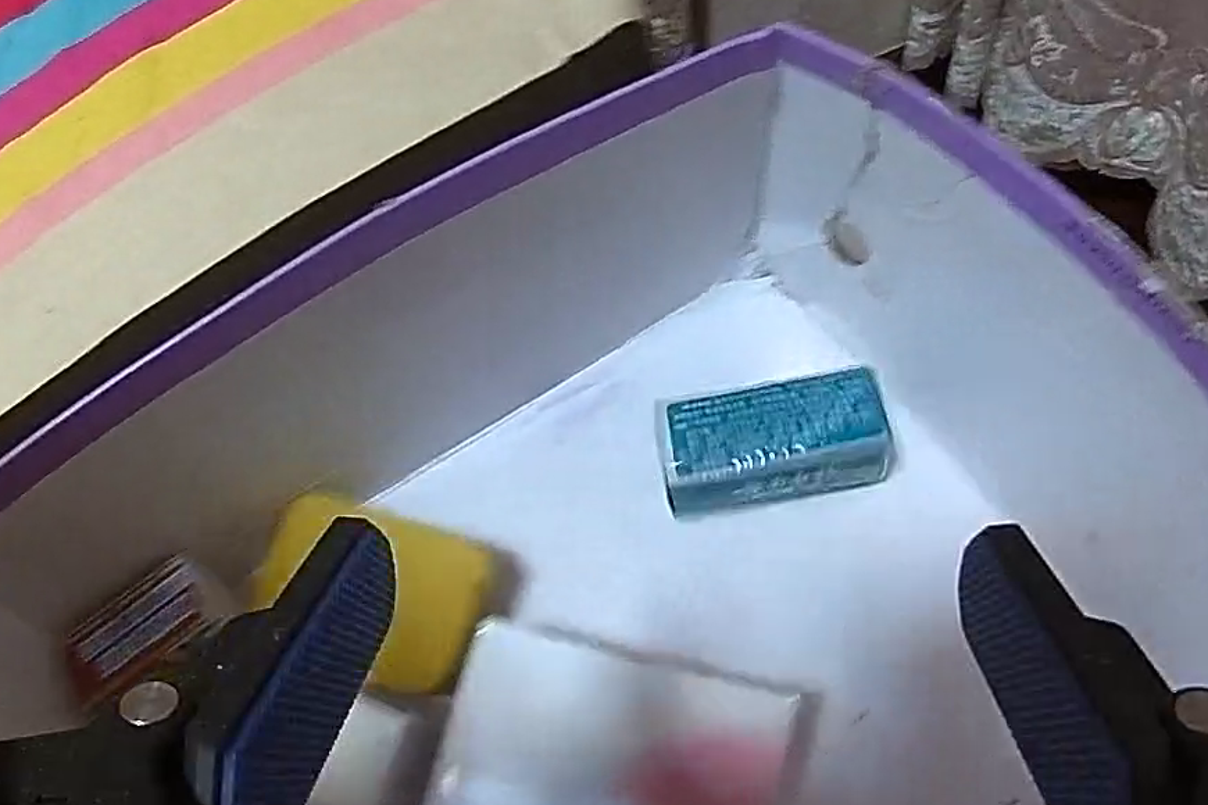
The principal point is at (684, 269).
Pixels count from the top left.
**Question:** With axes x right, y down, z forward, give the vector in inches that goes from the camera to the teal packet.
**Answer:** 1.3, 1.8, 10.1

